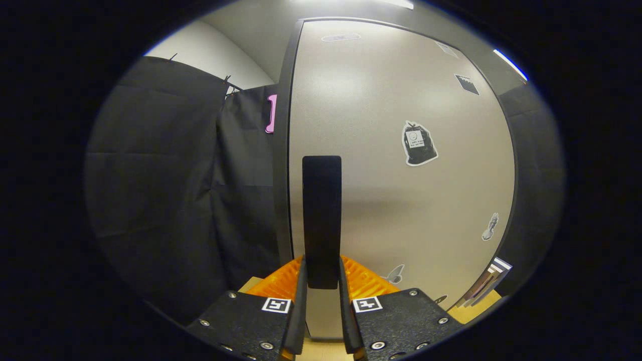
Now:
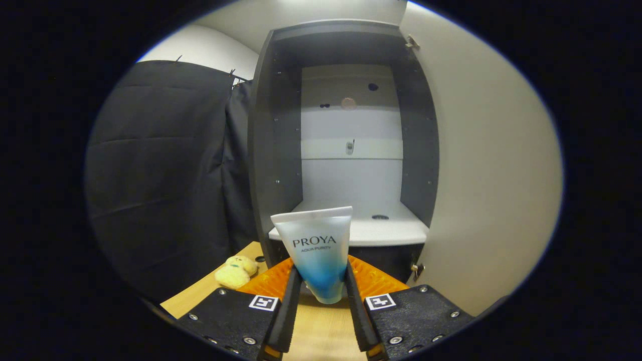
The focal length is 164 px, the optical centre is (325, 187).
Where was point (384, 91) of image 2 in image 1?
hidden
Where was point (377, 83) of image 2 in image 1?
hidden
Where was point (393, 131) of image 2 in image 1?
hidden
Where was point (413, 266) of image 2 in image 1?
hidden
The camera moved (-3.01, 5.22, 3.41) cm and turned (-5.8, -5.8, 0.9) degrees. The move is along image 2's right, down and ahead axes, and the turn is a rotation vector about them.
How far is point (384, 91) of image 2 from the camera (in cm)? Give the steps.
Same point in image 1: hidden, so can't triangulate
Depth ≈ 47.1 cm
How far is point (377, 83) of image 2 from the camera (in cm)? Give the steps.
Same point in image 1: hidden, so can't triangulate
Depth ≈ 46.6 cm
